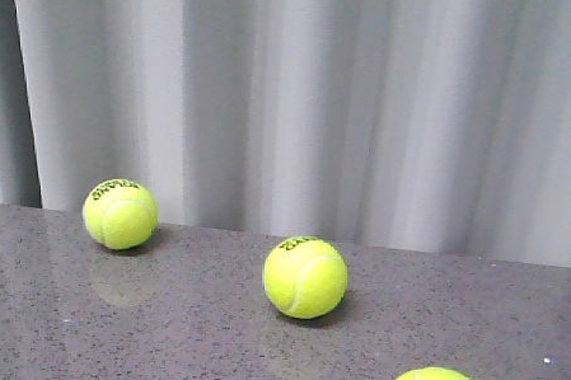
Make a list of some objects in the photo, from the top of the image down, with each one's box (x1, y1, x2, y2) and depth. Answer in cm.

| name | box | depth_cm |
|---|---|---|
| yellow tennis ball | [83, 178, 158, 250] | 56.3 |
| yellow tennis ball | [263, 236, 348, 319] | 47.4 |

